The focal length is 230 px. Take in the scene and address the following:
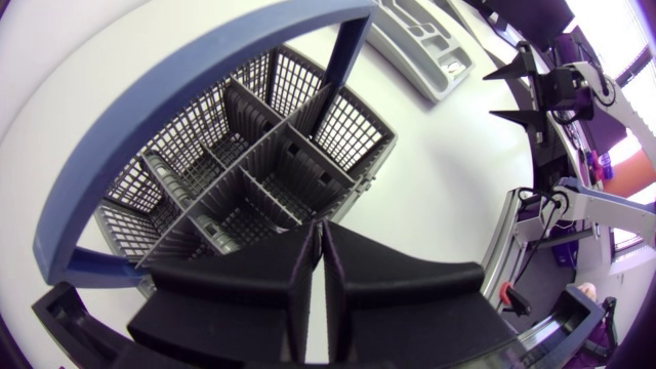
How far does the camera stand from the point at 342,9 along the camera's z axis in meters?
0.089

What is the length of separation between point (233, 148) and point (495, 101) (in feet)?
2.129

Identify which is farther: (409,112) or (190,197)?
(409,112)

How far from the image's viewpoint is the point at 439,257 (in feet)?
0.942

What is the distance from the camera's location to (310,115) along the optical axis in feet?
0.694

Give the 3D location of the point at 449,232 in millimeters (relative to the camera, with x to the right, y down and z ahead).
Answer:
(201, 99, 306)

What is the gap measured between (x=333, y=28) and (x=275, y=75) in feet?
0.863

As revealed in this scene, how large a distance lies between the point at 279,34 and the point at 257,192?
12.6 cm

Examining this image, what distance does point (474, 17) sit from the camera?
0.755 metres

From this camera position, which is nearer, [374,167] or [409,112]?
[374,167]

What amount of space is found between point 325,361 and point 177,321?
269mm

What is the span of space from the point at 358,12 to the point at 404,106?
0.294 metres

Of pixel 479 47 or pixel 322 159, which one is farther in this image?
pixel 479 47

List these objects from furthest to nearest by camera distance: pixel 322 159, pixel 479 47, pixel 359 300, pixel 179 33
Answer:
1. pixel 479 47
2. pixel 179 33
3. pixel 322 159
4. pixel 359 300

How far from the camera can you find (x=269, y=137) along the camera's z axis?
0.559 ft

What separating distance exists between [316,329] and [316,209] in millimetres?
144

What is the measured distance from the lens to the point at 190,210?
0.440 ft

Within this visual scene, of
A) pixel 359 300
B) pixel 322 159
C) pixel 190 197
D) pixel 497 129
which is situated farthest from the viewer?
pixel 497 129

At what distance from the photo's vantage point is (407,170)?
12.70 inches

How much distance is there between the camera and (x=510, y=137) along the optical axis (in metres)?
0.450

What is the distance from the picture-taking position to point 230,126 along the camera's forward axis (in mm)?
239

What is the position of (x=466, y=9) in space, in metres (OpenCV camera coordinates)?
(0.736, -0.780, 0.774)

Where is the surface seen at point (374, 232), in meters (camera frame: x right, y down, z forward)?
(0.071, 0.082, 0.279)
